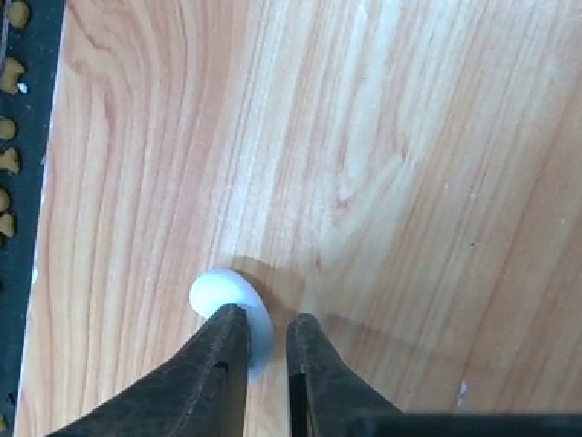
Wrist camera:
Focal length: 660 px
In this image, the depth of the spot at (x=579, y=341) is roughly thirteen centimetres.
A straight line from the spot at (x=208, y=113) to the spot at (x=168, y=372) would be seven centimetres long.
The spot at (x=324, y=126) lies at roughly fifteen centimetres from the camera.
The spot at (x=168, y=372) lies at roughly eleven centimetres from the camera.
Of the spot at (x=523, y=89) and the spot at (x=142, y=301), nearest the camera position is the spot at (x=523, y=89).
Measured from the camera, the closer of the spot at (x=559, y=203) and the spot at (x=208, y=113) is the spot at (x=559, y=203).
